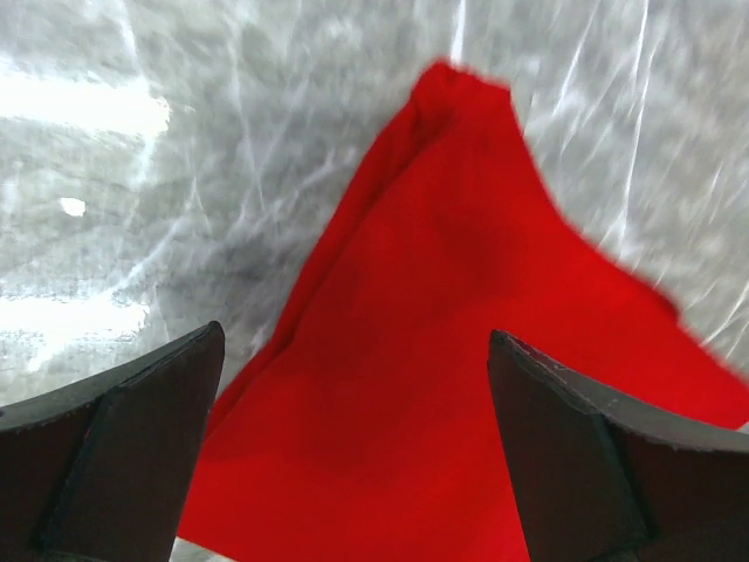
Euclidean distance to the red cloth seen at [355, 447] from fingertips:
9.1 centimetres
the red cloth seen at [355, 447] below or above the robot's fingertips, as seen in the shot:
below
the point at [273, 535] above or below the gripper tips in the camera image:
below
